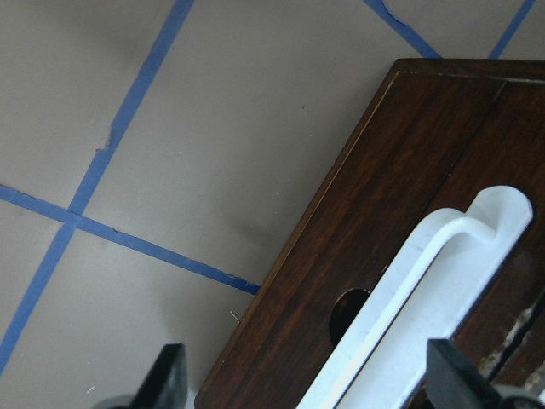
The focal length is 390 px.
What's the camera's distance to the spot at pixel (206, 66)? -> 27.1 centimetres
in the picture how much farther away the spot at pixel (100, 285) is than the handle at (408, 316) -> 10.3 centimetres
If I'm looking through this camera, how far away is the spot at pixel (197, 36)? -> 26.2 centimetres
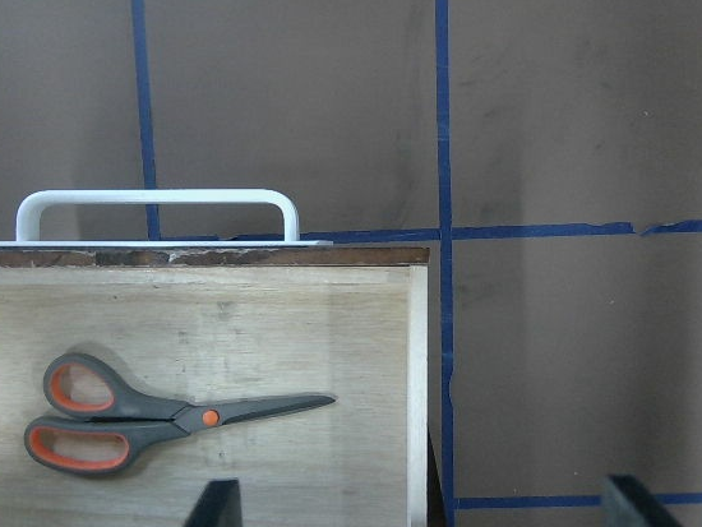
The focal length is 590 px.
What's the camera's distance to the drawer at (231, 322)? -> 39.2 centimetres
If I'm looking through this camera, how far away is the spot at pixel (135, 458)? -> 39.6 centimetres
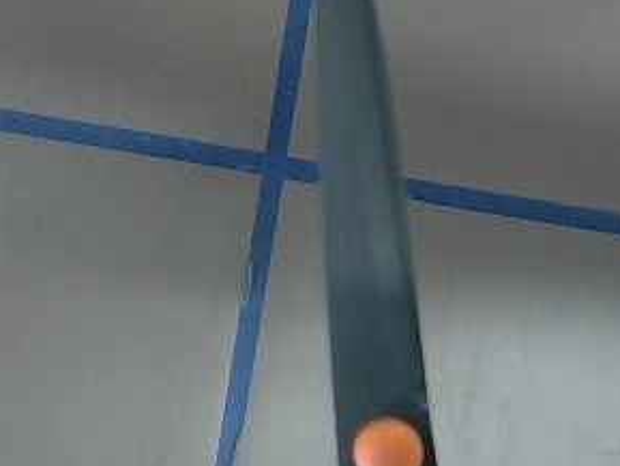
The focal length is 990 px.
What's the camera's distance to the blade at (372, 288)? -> 14.9 centimetres
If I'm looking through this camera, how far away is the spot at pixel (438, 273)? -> 45.1 centimetres
